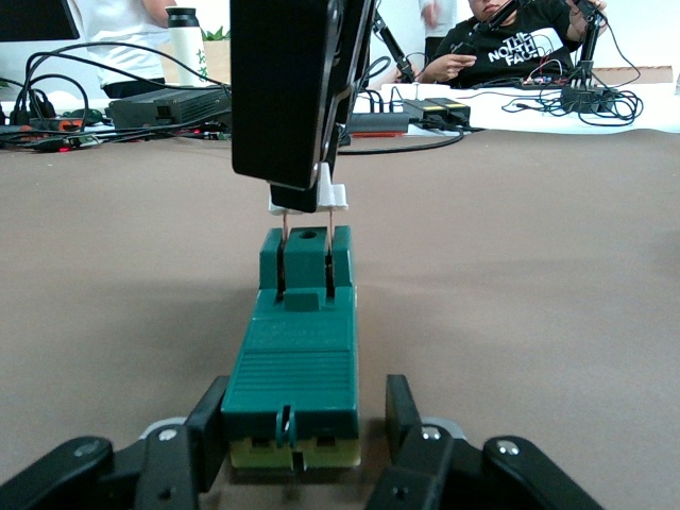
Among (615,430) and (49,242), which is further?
(49,242)

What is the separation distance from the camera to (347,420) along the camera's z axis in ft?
0.418

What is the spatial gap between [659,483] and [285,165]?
162 millimetres

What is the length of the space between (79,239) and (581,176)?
46.1cm

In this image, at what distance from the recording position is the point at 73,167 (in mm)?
508

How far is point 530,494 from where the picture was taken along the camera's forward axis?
0.090m

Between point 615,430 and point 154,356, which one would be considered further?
point 154,356

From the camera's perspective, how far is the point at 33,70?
0.665 meters

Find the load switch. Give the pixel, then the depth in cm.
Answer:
(295, 361), 14.4 cm

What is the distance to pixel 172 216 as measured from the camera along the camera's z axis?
13.90 inches

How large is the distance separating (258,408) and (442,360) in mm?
92

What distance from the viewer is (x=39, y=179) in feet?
1.526

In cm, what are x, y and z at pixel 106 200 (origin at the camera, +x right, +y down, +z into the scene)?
(-22.8, -5.7, 39.5)

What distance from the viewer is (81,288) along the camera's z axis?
25.1 cm

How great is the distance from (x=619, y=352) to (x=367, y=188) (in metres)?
0.262

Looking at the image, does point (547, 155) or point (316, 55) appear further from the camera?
point (547, 155)

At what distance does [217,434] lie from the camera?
0.439 feet

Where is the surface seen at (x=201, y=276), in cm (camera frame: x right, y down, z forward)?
(-9.0, 1.1, 26.0)
